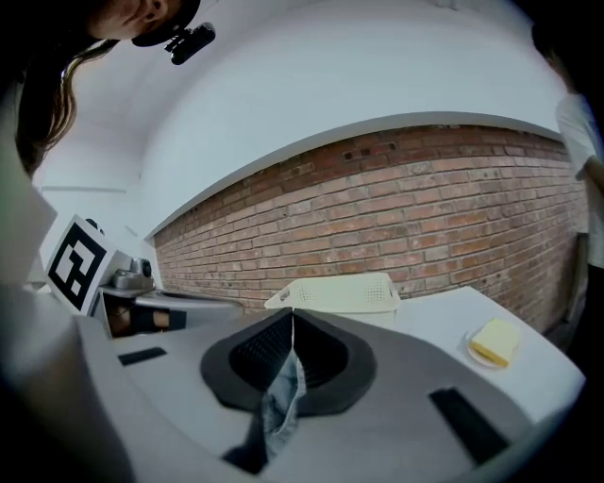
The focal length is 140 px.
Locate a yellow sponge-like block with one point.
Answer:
[495,341]

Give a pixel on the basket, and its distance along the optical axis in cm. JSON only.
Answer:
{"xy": [341, 291], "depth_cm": 52.6}

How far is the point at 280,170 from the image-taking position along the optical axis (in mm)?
644

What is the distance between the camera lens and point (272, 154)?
0.515 meters

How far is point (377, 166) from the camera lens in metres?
0.486

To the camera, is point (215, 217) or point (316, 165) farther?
point (215, 217)

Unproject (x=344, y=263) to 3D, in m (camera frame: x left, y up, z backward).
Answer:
(-0.201, -0.096, -0.569)

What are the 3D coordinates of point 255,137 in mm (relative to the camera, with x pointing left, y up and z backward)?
(173, 437, -511)

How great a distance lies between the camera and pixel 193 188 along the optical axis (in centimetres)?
69.3

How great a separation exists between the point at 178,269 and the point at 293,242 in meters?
1.258

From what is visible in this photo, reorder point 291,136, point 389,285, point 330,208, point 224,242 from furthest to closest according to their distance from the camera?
point 224,242 → point 330,208 → point 291,136 → point 389,285

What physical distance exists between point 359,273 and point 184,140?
4.232ft

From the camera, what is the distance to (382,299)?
1.462ft

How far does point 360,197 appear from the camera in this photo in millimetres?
525

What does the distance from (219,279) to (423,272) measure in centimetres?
112.2

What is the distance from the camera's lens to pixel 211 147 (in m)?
0.600

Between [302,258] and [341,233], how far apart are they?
0.668ft

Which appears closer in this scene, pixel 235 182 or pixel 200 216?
pixel 235 182

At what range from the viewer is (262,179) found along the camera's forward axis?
0.686 metres
